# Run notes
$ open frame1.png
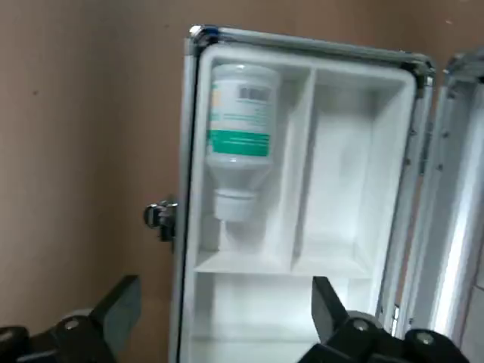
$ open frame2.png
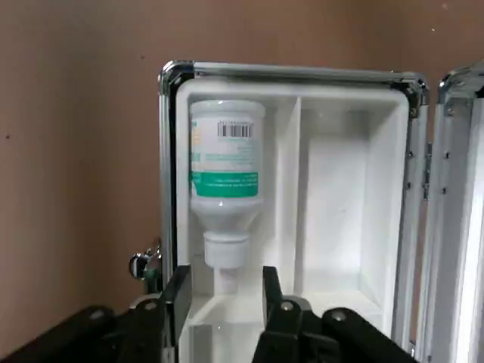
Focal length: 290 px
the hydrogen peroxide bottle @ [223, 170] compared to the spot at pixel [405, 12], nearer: hydrogen peroxide bottle @ [223, 170]
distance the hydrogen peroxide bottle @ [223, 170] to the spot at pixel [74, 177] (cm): 18.1
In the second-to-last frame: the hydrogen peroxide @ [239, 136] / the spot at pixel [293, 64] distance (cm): 5.8
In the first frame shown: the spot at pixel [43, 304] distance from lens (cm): 30.7
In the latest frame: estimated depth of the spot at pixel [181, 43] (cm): 26.8
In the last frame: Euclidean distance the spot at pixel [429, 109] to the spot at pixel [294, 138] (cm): 8.6
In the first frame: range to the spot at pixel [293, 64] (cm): 18.5
